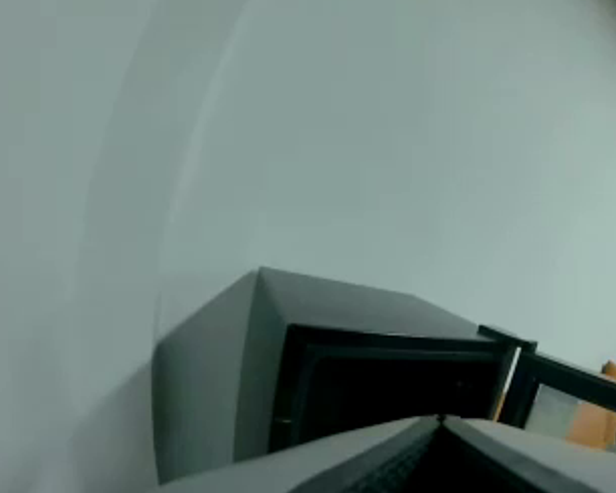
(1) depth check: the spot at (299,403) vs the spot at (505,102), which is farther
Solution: spot at (505,102)
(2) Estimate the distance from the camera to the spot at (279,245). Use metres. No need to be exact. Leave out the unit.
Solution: 0.67
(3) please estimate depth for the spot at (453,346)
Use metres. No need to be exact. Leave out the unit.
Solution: 0.38
